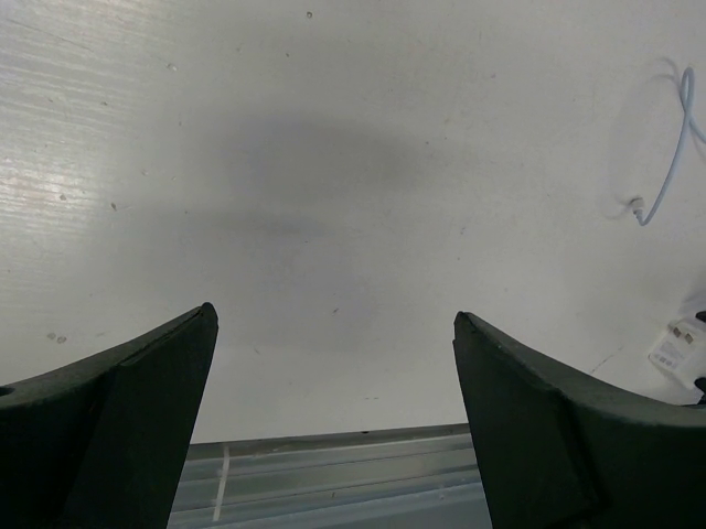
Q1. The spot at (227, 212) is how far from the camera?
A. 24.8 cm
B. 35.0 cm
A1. A. 24.8 cm

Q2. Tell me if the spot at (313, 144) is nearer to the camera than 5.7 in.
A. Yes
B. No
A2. B. No

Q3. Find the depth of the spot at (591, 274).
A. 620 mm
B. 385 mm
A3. B. 385 mm

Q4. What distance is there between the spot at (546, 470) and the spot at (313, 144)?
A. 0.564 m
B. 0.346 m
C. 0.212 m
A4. C. 0.212 m

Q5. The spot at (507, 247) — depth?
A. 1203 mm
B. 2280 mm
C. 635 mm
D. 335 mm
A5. D. 335 mm

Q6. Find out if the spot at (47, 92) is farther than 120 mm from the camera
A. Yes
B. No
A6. A. Yes

